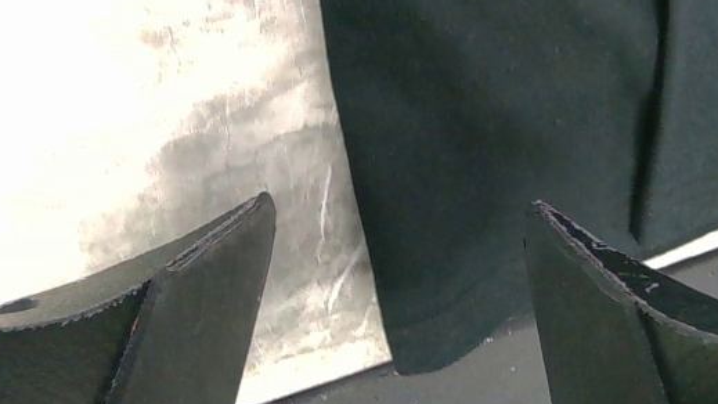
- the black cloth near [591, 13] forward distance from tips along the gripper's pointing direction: 7.2 cm
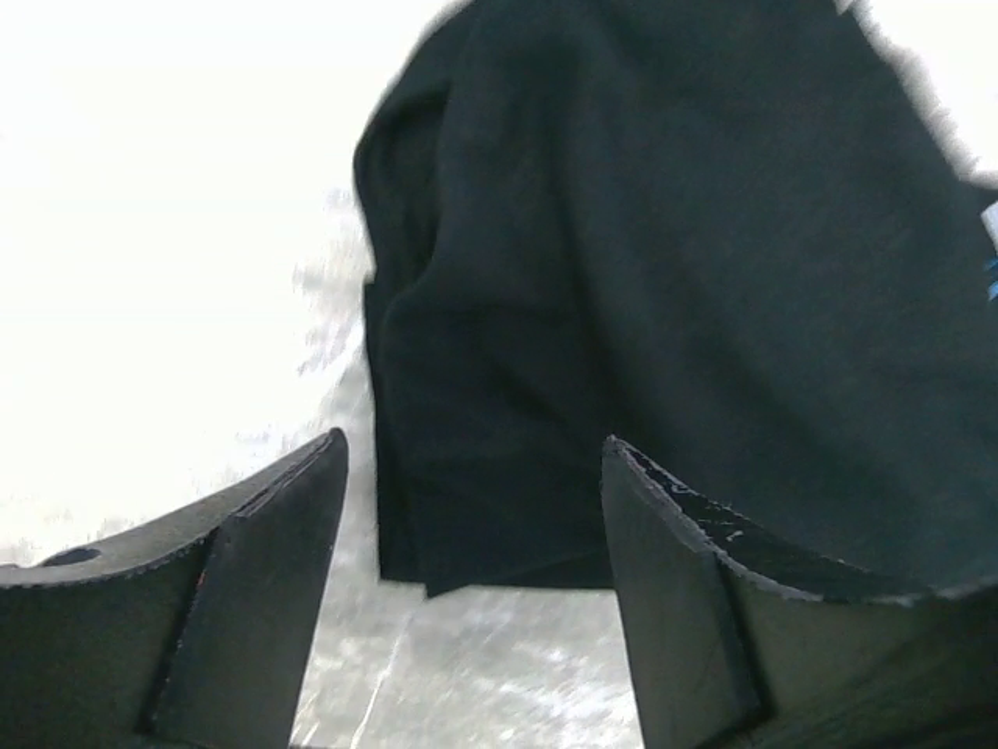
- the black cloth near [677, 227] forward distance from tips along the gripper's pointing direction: 6.4 cm
